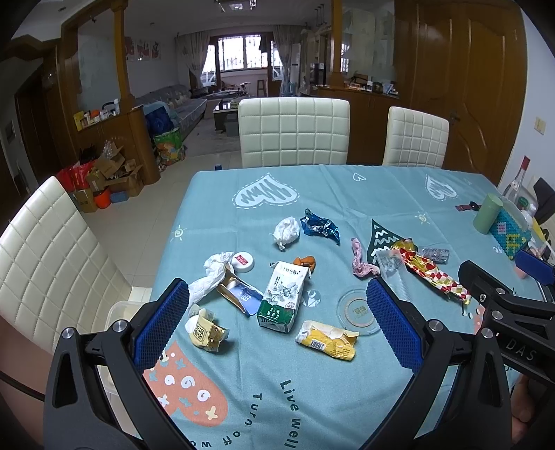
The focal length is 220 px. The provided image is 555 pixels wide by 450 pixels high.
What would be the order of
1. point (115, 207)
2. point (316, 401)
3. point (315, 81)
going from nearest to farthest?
point (316, 401) < point (115, 207) < point (315, 81)

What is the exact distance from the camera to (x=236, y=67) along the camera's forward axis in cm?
464.3

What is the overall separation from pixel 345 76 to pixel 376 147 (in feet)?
2.88

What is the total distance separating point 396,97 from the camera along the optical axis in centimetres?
169.9

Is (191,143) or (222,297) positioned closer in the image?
(222,297)

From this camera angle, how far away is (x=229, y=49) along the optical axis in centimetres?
422.0

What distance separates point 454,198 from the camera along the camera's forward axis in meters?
0.55

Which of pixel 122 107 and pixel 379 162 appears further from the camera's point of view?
pixel 379 162

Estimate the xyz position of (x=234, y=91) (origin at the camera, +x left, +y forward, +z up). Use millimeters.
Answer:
(1053, 4512, 3294)

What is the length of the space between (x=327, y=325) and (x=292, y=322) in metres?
0.05

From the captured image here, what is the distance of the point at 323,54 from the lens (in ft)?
11.03

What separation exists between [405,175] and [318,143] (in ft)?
1.09

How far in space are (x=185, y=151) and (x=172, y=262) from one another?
9.011 feet

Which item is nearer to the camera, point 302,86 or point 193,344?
point 193,344

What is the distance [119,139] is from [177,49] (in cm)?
432.7

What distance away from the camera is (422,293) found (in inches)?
12.68

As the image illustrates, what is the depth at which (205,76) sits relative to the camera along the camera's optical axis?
15.090 feet

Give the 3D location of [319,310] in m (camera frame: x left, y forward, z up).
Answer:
(-0.066, 0.316, -0.134)

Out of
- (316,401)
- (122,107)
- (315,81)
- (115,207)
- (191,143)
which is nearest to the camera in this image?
(316,401)

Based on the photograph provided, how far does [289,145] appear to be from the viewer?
28.70 inches

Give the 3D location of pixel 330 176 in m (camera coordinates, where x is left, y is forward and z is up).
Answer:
(-0.157, 0.618, 0.145)

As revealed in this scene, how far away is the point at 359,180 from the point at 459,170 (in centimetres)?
136.7

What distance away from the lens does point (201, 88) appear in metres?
4.66
